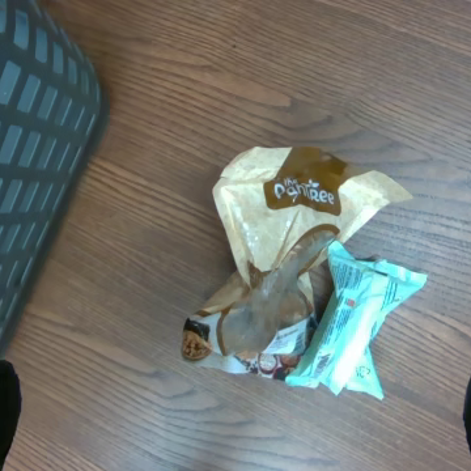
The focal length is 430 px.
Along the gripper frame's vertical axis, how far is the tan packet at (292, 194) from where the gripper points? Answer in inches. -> Move the gripper 1.4 in down.
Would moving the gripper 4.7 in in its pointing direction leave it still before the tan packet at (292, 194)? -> Yes.
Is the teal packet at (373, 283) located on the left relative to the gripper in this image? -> No.
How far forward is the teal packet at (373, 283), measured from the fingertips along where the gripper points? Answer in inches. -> Still 8.4 in.
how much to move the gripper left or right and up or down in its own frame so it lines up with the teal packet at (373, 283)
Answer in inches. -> Move 4.2 in right and 4.2 in down.
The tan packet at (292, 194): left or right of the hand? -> For the tan packet at (292, 194), it's right.
